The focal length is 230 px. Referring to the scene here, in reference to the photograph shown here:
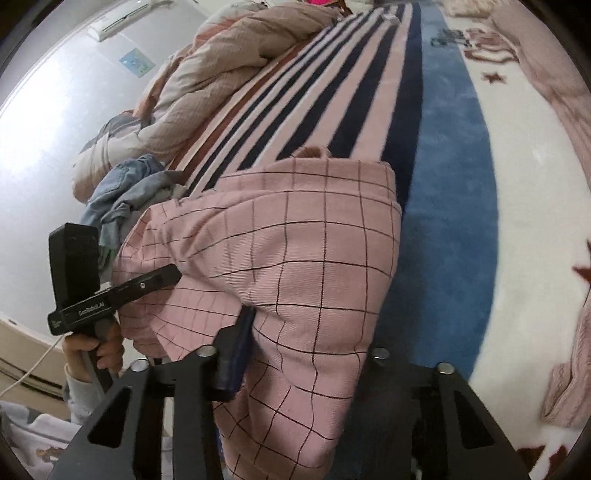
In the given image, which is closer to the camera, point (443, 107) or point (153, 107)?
point (443, 107)

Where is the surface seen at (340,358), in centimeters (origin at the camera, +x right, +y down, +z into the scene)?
(1.7, 3.7, 7.0)

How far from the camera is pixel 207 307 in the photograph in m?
0.142

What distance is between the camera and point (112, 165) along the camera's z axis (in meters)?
0.523

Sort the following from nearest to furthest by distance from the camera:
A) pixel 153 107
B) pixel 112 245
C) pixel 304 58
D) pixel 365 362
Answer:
pixel 365 362 < pixel 112 245 < pixel 304 58 < pixel 153 107

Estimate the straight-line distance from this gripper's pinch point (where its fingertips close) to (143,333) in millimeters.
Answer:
166

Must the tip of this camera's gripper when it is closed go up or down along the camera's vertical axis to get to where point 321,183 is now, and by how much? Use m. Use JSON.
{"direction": "up", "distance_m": 0.072}

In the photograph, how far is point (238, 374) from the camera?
69mm

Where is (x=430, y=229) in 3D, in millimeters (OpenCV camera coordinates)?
(89, -14, 125)

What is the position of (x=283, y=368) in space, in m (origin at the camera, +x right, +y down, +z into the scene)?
(-0.003, 0.045, 0.079)

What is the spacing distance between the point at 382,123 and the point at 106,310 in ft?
1.020

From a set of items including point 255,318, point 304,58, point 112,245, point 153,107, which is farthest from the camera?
point 153,107

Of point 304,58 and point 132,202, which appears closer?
point 132,202

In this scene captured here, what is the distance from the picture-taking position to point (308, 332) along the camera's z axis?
77mm

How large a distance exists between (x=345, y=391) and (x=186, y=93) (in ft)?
2.685

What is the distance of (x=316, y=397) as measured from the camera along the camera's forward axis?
68 millimetres

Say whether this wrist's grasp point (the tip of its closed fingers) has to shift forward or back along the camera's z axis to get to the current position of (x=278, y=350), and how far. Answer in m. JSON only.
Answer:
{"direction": "back", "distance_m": 0.049}

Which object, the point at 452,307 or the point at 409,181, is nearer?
the point at 452,307

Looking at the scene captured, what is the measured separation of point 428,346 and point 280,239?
9.5 centimetres

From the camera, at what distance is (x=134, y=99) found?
1.604 meters

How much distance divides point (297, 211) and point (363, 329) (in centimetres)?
5.7

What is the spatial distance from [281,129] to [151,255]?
23.9 centimetres

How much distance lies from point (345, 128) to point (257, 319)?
0.708 feet

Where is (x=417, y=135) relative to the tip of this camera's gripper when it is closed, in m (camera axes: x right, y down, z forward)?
(0.112, -0.139, 0.031)

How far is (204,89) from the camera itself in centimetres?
55.1

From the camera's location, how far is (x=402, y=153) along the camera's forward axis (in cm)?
16.1

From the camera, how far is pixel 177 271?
0.171 m
